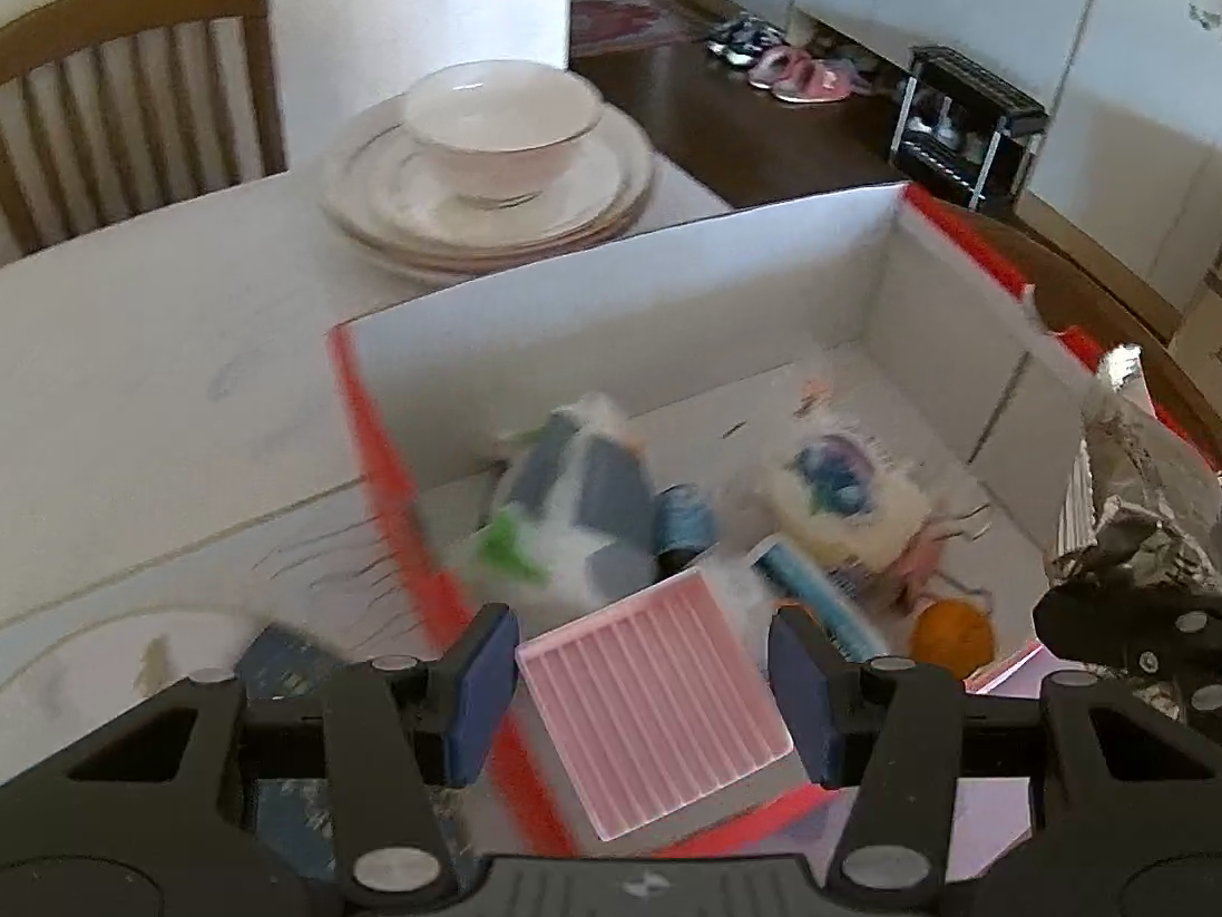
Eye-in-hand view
If you were moving the orange ball at <951, 634> instead, would you move it right or left, as the camera sees it, to put it dead centre? Format: JSON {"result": "left"}
Would a computed width ratio of the bowl at <499, 126> over the small pink tray at <654, 704> below one be a mistake? Format: JSON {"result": "yes"}
For the sentence 'the small pink tray at <654, 704> is ___ than the bowl at <499, 126>', which word would give a wrong statement, smaller or bigger? Format: JSON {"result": "bigger"}
